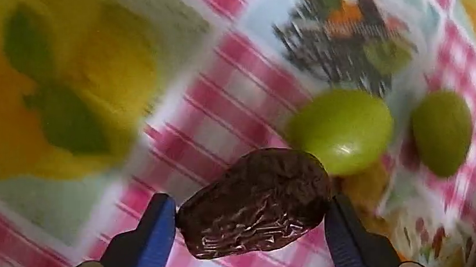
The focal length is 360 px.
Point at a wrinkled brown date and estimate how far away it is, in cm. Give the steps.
Pixel: (270, 197)
Edge pixels: (189, 250), (320, 164)
Size in pixels = √((320 − 189)² + (250 − 164)²) = 157 px
Real size ≈ 5.6 cm
Depth = focal length × real size / size in pixels = 360 × 5.6 / 157 = 12.8 cm
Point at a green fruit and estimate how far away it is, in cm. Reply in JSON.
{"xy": [344, 127], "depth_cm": 14.3}
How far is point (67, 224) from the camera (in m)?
0.122
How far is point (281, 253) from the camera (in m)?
0.158
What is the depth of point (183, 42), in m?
0.155
